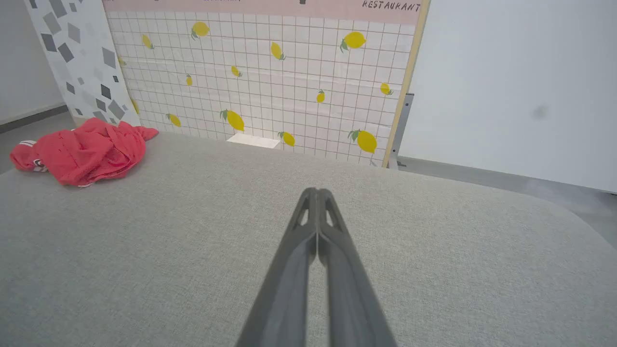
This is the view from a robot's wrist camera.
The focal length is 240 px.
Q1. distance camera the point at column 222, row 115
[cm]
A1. About 108.7cm from the camera.

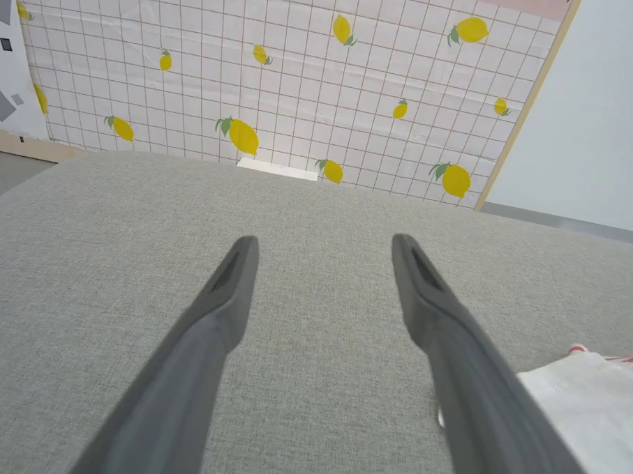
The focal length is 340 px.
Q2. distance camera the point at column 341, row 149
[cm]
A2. About 90.4cm from the camera.

